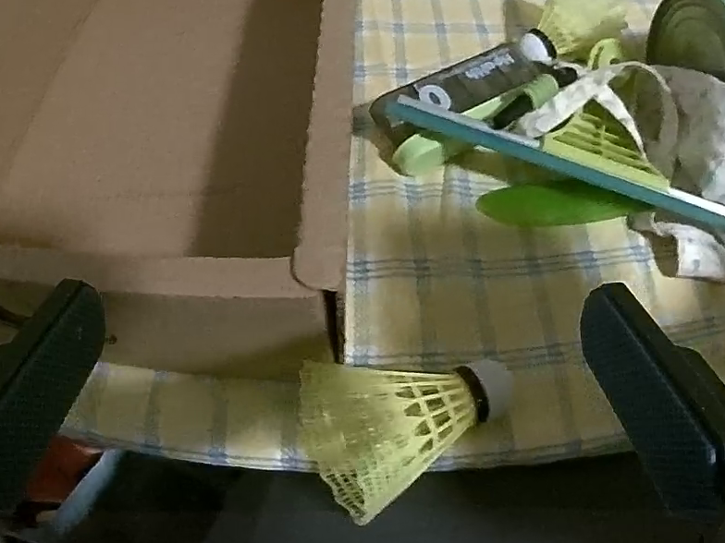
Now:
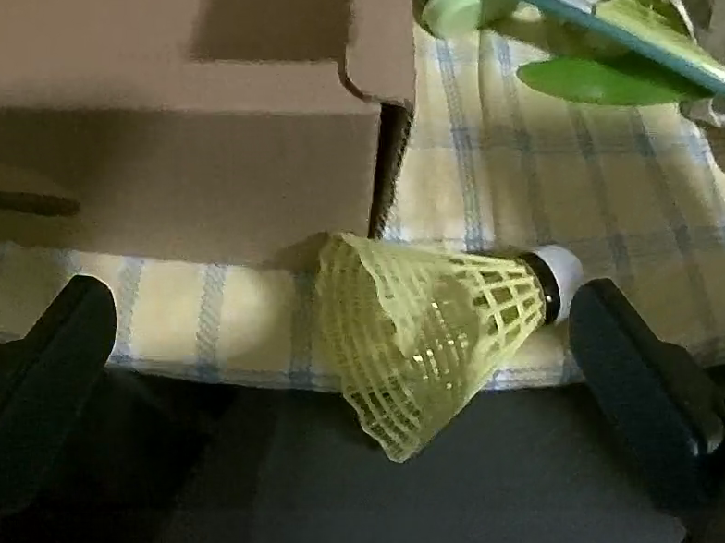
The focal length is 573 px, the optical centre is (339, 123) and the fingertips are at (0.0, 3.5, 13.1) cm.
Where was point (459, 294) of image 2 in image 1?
[397, 406]
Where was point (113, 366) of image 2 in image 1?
[143, 451]
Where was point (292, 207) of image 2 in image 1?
[269, 347]
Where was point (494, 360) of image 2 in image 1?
[428, 454]
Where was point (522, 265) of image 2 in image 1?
[457, 378]
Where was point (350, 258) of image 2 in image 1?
[315, 380]
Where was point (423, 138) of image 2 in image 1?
[389, 271]
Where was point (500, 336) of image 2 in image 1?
[433, 435]
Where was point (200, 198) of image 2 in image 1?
[202, 339]
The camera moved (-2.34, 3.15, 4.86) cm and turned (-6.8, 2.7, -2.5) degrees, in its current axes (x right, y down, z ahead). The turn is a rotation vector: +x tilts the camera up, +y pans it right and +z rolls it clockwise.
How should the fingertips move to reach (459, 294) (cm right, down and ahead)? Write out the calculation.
Match in image 1: (397, 406)
Lens distortion: significant, but it mostly cancels in the depth
Corrected for the turn = (397, 406) rotated by (6.8, -2.7, 2.5) degrees = (357, 327)
Parallax in x = 357 - 459 = -102 px
Pixels from centre = 357 - 339 = 18 px
Depth = (focal length · move right - pixels from centre · move ahead) / parallax = (573 · (-2.34) - 18 · 4.86) / (-102) = (-1340.82 - 87.48) / (-102) = -1428.3 / (-102) = 14.0 cm
Right of the camera ≈ 3.1 cm
Down from the camera ≈ 4.4 cm
Offset = (right, down, depth) - fingertips = (3.1, 4.4, 14.0) - (0.0, 3.5, 13.1) = (3.1, 0.9, 0.9) cm
If I closed now, would that point be between the fingertips? maybe
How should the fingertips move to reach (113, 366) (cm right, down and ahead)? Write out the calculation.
Match in image 1: (143, 451)
Lens distortion: too large to triangulate
Estimated depth ≈ 16.3 cm
Right of the camera ≈ -7.3 cm
Down from the camera ≈ 7.9 cm
Offset = (right, down, depth) - fingertips = (-7.3, 7.9, 16.3) - (0.0, 3.5, 13.1) = (-7.3, 4.4, 3.2) cm
If I closed now, would that point be between the fingertips? no
